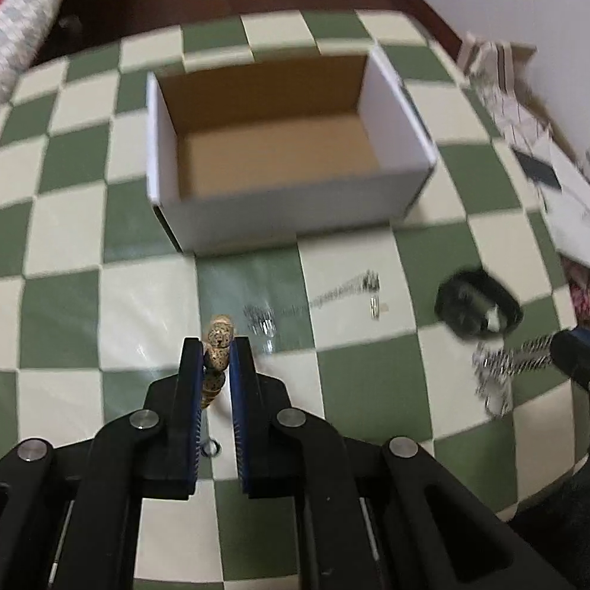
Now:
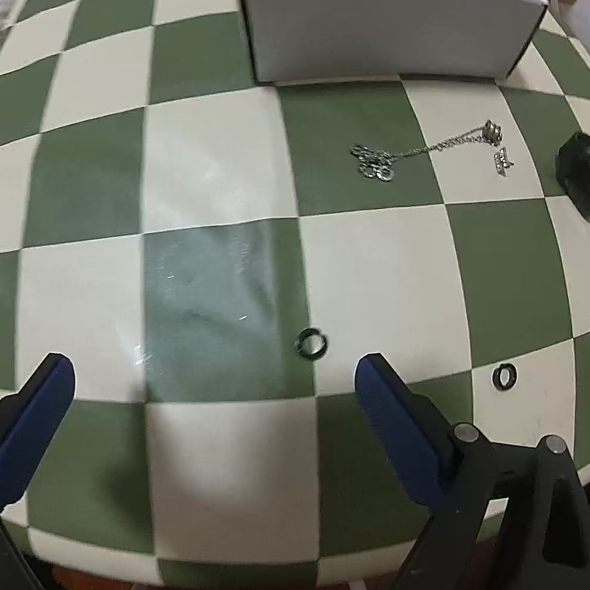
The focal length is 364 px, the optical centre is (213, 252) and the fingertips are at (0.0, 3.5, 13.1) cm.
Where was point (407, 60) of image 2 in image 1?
[301, 226]
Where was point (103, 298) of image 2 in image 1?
[77, 415]
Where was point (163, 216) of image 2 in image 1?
[114, 356]
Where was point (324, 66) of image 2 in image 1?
[231, 239]
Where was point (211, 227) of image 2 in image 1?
[145, 368]
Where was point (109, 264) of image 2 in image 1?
[79, 390]
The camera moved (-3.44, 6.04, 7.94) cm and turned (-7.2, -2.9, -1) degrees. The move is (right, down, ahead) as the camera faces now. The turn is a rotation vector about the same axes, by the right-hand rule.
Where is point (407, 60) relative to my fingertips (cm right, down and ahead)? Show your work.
In image 1: (301, 226)
Lens distortion: too large to triangulate
Depth by eye ≈ 16.4 cm
Right of the camera ≈ 11.0 cm
Down from the camera ≈ -10.9 cm
From the fingertips = (right, down, depth) − fingertips = (11.0, -10.9, 16.4) − (0.0, 3.5, 13.1) = (11.0, -14.4, 3.3) cm
If I closed now, would that point be between the fingertips? no
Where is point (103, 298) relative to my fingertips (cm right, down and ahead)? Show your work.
In image 1: (77, 415)
Lens distortion: too large to triangulate
Depth by eye ≈ 17.0 cm
Right of the camera ≈ -5.3 cm
Down from the camera ≈ 2.2 cm
From the fingertips = (right, down, depth) − fingertips = (-5.3, 2.2, 17.0) − (0.0, 3.5, 13.1) = (-5.3, -1.3, 3.9) cm
If I closed now, would that point be between the fingertips? no
